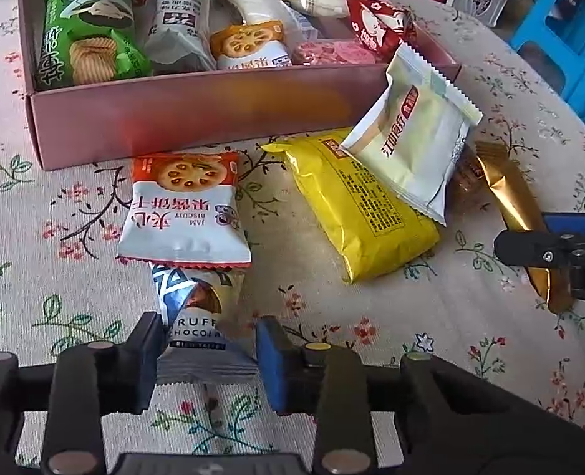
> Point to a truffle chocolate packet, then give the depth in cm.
(199,324), 14 cm
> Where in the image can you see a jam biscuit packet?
(183,212)
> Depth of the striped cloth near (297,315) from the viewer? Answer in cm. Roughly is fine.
Striped cloth not visible.
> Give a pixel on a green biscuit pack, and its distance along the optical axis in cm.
(87,32), 19 cm
